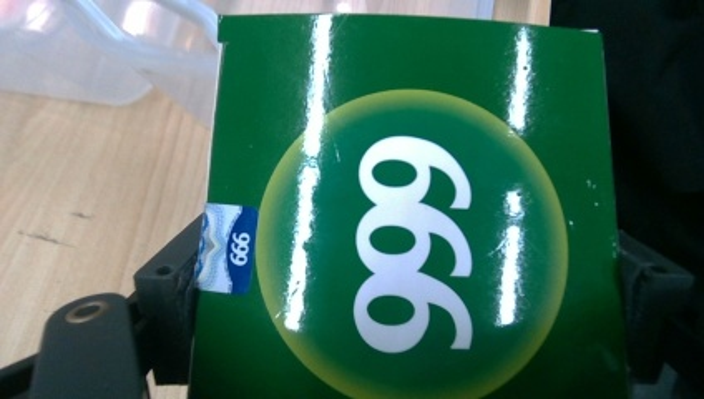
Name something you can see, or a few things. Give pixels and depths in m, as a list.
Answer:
- carton [415,218]: 0.070 m

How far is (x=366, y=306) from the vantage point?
0.068 meters

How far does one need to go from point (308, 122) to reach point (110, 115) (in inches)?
9.90

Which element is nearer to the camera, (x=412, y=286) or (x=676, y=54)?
(x=412, y=286)

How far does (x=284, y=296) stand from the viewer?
0.069m

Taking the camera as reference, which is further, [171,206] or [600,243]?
[171,206]

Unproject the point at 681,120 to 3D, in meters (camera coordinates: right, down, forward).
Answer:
(0.220, -0.053, 0.239)

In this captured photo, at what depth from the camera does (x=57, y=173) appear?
0.819 ft

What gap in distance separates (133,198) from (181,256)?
20.9 cm

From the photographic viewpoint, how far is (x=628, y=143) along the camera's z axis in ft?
0.889

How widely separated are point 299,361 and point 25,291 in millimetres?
266

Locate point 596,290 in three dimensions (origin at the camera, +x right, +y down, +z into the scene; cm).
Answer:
(4.7, 1.7, 6.9)

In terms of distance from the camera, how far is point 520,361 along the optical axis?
67 mm

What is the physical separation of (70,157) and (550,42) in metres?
0.298

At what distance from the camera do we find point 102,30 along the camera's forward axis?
0.155m

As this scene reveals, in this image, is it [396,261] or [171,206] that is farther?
[171,206]

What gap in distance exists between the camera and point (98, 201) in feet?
0.803

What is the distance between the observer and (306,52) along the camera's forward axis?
0.075m
